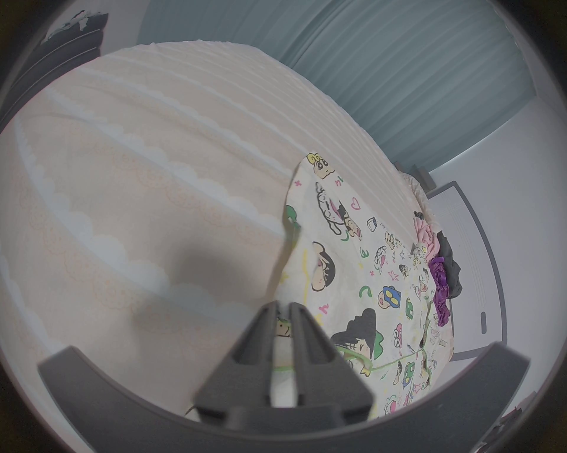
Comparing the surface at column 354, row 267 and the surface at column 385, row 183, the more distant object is the surface at column 385, row 183.
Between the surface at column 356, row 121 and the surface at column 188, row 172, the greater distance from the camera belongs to the surface at column 356, row 121.
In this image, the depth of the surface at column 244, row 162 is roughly 5.6 inches.
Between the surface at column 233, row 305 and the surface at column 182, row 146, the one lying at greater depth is the surface at column 182, row 146.
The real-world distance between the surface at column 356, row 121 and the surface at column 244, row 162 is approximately 55.0 inches.
